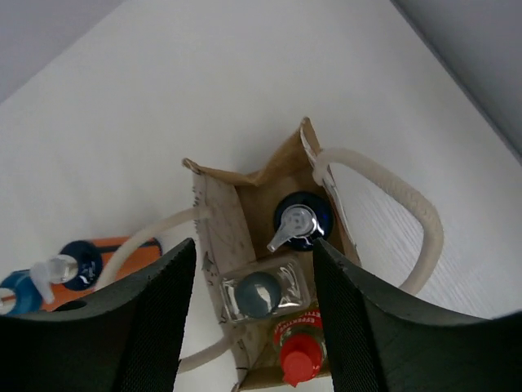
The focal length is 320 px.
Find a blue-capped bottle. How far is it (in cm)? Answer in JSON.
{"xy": [303, 216], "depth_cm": 25.9}
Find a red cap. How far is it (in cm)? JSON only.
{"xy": [302, 353], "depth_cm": 22.0}
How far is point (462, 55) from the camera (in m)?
0.384
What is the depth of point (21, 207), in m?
0.530
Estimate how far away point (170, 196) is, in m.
0.469
